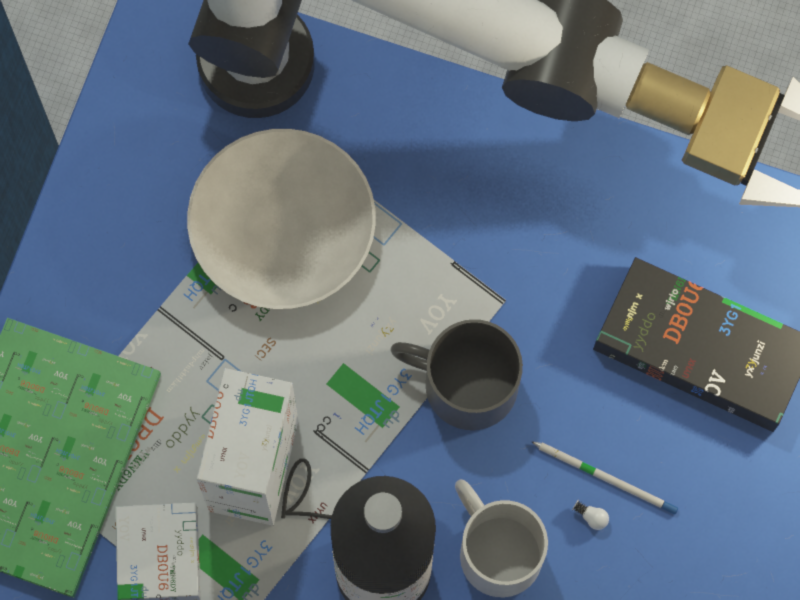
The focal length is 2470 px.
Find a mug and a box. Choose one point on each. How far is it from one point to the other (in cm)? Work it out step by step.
Mug: at (468, 373), depth ~ 231.8 cm
Box: at (702, 344), depth ~ 229.5 cm
Gap across the image ~ 21.9 cm
Depth gap = 231.8 - 229.5 = 2.3 cm
Distance = sqrt(gap across the image**2 + depth gap**2) = sqrt(21.9**2 + 2.3**2) = 22.0 cm
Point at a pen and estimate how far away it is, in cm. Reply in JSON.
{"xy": [606, 477], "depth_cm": 229.2}
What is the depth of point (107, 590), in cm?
226.9
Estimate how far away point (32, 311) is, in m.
2.338
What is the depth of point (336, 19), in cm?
340.8
